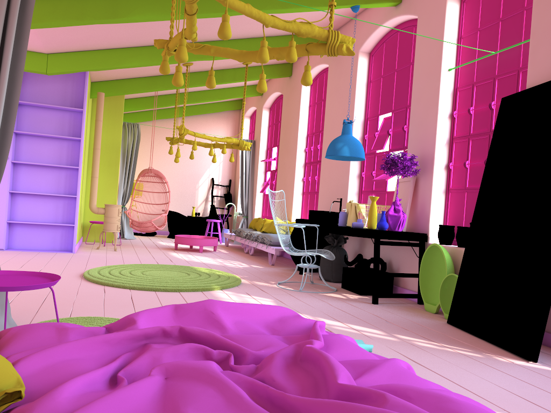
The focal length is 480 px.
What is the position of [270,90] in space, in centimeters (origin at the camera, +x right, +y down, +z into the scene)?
(-11, -293, 1152)

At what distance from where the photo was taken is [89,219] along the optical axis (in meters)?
9.86

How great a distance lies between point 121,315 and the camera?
12.7ft

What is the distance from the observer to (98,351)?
171 cm

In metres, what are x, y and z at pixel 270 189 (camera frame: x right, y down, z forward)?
(-0.11, -0.56, 11.68)

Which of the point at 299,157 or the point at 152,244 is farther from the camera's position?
the point at 152,244

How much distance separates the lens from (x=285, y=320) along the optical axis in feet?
8.02

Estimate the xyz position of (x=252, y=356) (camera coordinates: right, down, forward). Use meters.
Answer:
(-0.09, 0.54, 1.78)

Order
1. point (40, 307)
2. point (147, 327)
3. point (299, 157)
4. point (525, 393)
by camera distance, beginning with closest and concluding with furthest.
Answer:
point (147, 327), point (525, 393), point (40, 307), point (299, 157)

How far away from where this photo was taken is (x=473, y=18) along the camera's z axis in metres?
5.37

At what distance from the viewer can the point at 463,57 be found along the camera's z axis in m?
5.49

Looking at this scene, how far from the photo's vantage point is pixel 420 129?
19.0ft

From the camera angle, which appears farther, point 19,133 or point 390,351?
point 19,133

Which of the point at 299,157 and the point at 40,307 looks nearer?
the point at 40,307

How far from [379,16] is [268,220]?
14.5 ft

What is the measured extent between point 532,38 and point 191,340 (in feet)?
13.6

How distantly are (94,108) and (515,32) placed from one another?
7.95 metres

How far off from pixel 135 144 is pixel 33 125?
3.72 m

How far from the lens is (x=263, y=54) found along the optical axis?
12.1ft

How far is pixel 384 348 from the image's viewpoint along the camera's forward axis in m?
3.49

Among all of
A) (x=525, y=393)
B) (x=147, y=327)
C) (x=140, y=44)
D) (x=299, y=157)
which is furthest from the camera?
(x=299, y=157)

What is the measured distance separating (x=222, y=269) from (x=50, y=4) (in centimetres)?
404

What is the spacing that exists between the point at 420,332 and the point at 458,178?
6.92 ft
